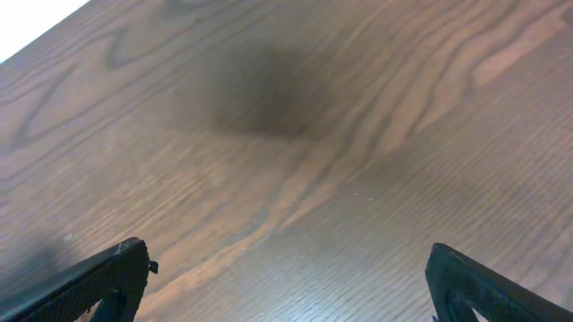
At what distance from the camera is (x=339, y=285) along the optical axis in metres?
0.249

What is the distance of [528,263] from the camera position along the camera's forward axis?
23.4cm

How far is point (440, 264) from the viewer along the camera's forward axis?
8.7cm

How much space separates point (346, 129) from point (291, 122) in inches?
2.06

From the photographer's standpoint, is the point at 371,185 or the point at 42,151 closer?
the point at 371,185

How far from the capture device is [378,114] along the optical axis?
0.895 feet

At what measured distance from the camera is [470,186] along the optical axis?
0.821 ft

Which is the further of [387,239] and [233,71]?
[233,71]

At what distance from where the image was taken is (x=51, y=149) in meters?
0.313

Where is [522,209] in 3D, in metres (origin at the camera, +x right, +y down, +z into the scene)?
(0.201, 0.042, 0.242)

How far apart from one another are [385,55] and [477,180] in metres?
0.142

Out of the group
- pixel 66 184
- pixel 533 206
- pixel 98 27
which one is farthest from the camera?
pixel 98 27

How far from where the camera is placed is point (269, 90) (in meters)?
0.292

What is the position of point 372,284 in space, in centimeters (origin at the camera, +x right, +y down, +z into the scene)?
(7.5, 10.7, 24.6)

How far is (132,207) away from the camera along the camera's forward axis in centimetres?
28.8

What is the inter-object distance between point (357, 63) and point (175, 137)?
0.197 metres

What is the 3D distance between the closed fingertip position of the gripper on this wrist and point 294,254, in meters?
0.172

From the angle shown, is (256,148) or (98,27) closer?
(256,148)

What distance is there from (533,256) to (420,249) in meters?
0.088

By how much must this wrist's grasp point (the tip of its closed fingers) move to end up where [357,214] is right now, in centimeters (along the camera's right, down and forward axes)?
(6.6, 1.4, 16.4)

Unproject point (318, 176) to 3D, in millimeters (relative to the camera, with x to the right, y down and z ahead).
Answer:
(32, 16, 269)

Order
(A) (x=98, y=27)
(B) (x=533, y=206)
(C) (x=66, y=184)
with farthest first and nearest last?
(A) (x=98, y=27) > (C) (x=66, y=184) > (B) (x=533, y=206)

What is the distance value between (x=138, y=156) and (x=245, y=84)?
0.133 m

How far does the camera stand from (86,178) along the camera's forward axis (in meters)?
0.301

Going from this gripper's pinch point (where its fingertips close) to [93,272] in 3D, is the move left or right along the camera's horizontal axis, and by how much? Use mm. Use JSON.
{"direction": "left", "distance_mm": 49}

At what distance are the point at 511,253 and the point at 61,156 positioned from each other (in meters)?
0.441

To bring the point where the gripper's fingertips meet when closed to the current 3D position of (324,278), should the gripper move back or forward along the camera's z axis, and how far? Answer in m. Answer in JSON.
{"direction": "forward", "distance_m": 0.157}
